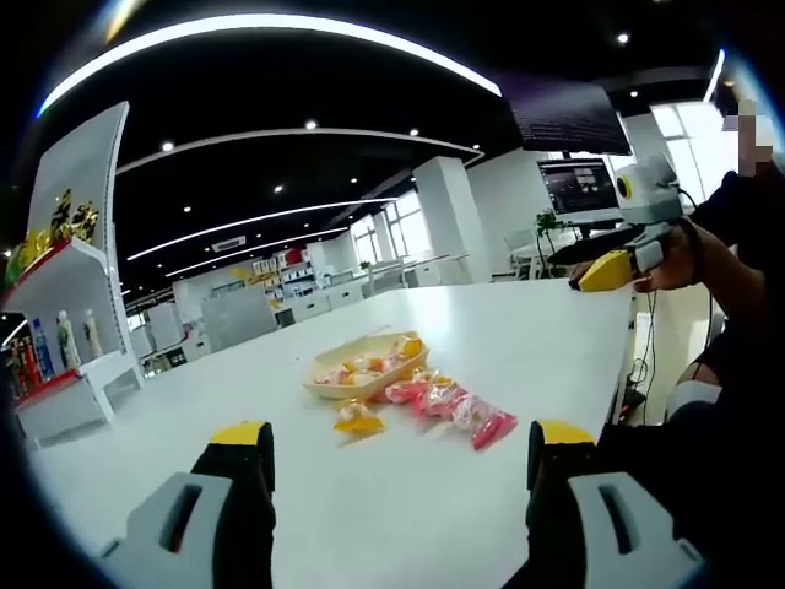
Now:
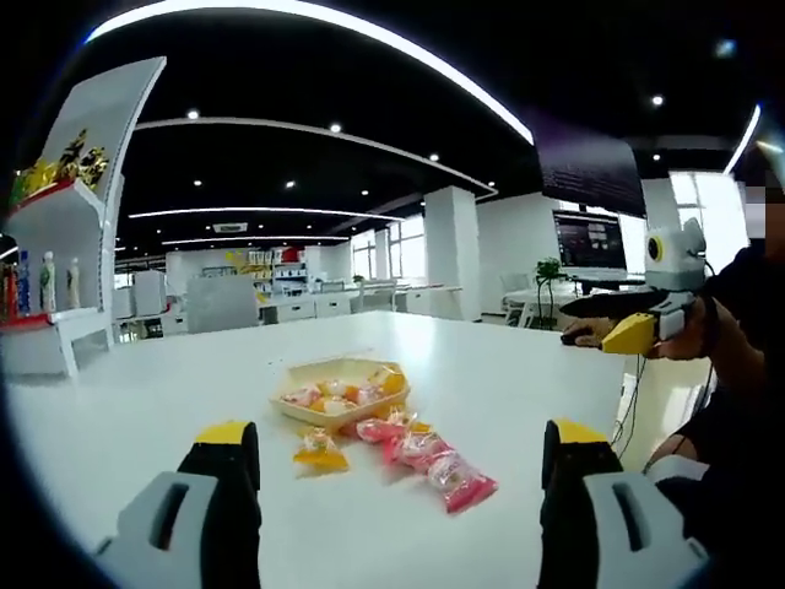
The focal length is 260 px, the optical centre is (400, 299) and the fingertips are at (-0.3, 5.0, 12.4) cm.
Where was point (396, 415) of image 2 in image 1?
[419, 375]
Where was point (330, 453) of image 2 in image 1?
[365, 418]
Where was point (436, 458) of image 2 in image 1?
[458, 402]
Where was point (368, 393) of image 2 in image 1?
[391, 361]
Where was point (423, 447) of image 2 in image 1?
[445, 395]
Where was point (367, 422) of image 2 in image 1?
[394, 385]
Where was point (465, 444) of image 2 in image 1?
[485, 390]
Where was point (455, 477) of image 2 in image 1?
[477, 416]
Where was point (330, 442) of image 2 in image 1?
[364, 408]
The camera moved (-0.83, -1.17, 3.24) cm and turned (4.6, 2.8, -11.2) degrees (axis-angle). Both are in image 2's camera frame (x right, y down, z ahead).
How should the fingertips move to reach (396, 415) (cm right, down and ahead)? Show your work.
Match in image 1: (419, 375)
Lens distortion: too large to triangulate
Depth by eye: about 28.1 cm
Right of the camera: about -0.5 cm
Down from the camera: about 13.5 cm
Offset = (right, down, depth) - fingertips = (-0.5, 13.5, 28.1) - (-0.3, 5.0, 12.4) = (-0.2, 8.5, 15.7) cm
Would closing now pinch that exact spot? no
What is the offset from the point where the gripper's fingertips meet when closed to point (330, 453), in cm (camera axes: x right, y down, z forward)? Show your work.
Match in image 1: (365, 418)
Lens distortion: too large to triangulate
Depth by eye: about 21.2 cm
Right of the camera: about -6.8 cm
Down from the camera: about 14.8 cm
Offset = (right, down, depth) - fingertips = (-6.8, 14.8, 21.2) - (-0.3, 5.0, 12.4) = (-6.5, 9.8, 8.8) cm
Would closing now pinch that exact spot? no
